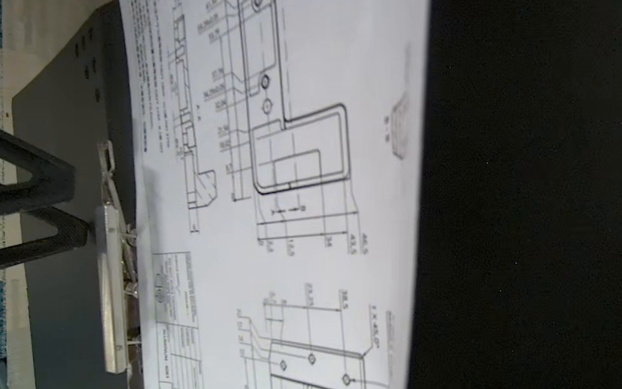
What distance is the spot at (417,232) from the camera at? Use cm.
10.5 centimeters

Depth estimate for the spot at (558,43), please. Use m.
0.081 meters

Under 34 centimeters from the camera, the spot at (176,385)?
yes

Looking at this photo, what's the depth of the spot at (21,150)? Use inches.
8.2 inches

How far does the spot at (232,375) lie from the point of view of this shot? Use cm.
17.2 centimeters

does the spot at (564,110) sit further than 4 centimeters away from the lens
yes

